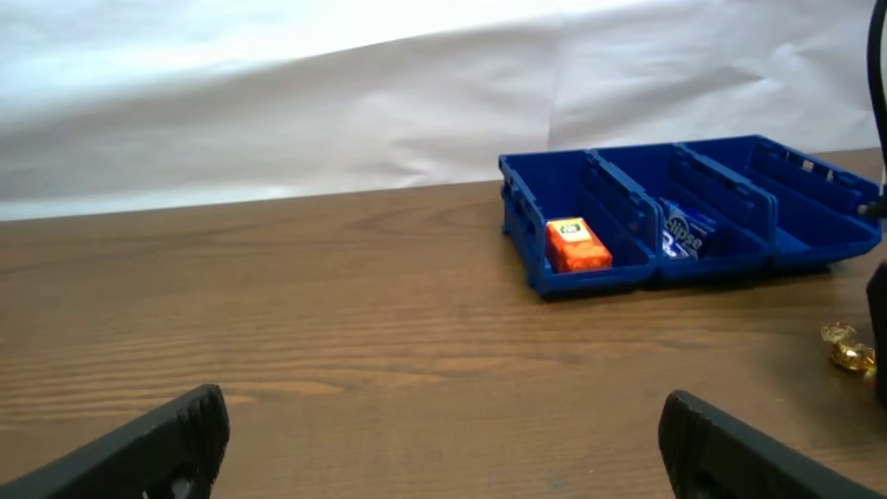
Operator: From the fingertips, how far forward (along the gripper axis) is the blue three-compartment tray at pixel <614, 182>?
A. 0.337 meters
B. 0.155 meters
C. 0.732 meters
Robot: A. 0.337 meters
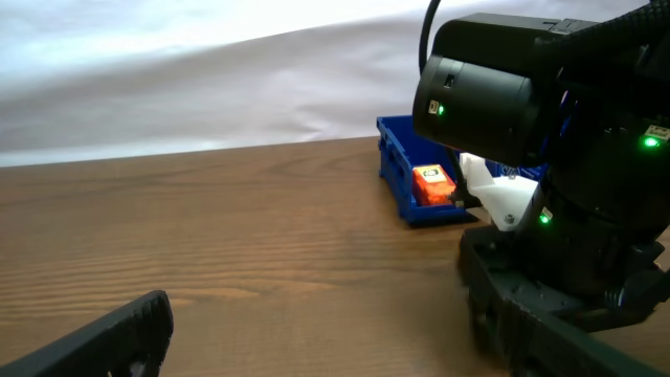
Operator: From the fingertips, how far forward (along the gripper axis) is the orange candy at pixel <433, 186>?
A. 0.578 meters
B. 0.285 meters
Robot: B. 0.285 meters
